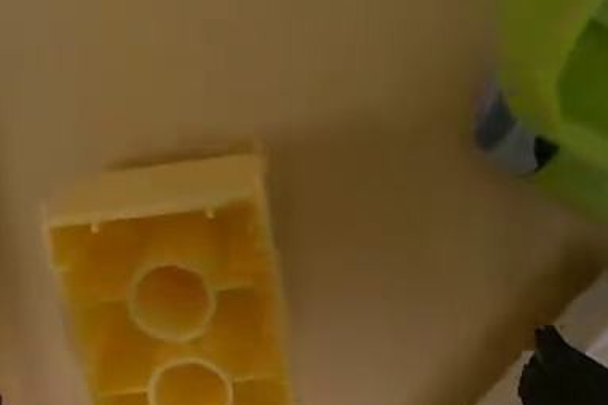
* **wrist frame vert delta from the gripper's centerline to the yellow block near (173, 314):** Up 0.2 inches
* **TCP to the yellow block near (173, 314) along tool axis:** 0.3 inches
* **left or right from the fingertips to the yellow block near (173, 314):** Left
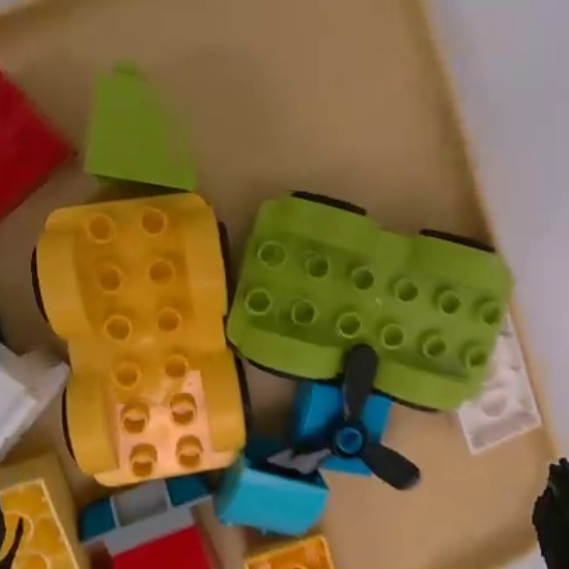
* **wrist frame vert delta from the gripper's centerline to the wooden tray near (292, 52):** Up 2.7 inches
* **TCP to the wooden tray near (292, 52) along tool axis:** 5.5 inches
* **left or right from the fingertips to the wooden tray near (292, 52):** Right
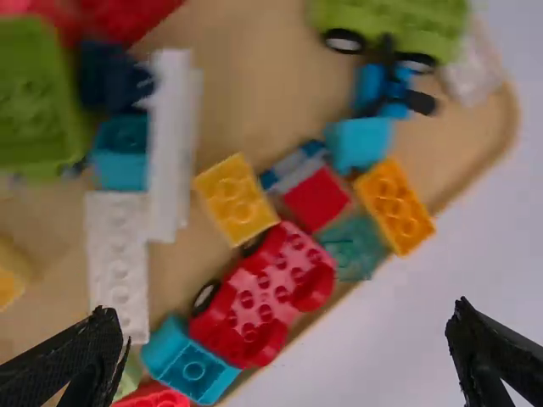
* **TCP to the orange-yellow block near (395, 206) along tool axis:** 5.0 inches
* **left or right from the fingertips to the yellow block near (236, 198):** Left
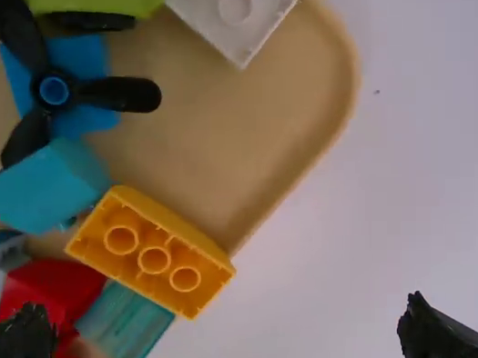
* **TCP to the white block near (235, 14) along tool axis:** 3.0 inches
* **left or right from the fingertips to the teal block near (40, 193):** Left
